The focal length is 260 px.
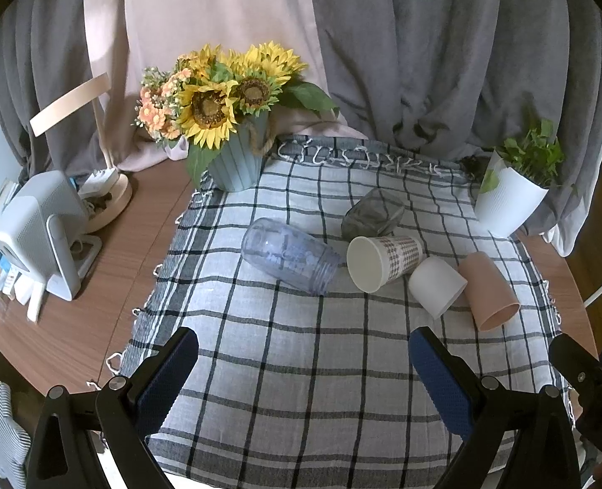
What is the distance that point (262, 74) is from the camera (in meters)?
0.294

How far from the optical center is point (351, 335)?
0.990ft

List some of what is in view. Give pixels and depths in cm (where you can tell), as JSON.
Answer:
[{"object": "clear plastic cup", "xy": [289, 257]}, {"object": "dark glass", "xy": [372, 219]}, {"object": "white cup", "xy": [436, 286], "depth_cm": 28.6}, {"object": "pink cup", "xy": [488, 289], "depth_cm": 28.1}, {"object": "patterned paper cup", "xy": [384, 257], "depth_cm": 29.6}, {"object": "wooden table", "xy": [110, 264], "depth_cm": 36.4}]

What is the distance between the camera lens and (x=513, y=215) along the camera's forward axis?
1.232ft

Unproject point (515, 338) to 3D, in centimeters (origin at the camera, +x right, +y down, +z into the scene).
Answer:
(34.0, 14.4, 28.1)

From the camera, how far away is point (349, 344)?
294mm

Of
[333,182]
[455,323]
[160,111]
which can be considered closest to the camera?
[160,111]

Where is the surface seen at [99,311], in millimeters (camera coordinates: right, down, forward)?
(-320, 101, 306)

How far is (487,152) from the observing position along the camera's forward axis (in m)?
0.509

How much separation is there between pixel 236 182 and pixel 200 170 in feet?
0.440

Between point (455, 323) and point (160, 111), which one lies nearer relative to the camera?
point (160, 111)

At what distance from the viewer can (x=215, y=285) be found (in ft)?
1.122

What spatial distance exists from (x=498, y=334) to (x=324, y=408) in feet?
0.934

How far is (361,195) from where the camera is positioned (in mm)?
481

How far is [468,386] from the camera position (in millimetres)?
61

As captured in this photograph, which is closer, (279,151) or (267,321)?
(267,321)

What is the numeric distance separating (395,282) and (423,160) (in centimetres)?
33.6

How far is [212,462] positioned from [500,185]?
2.004ft
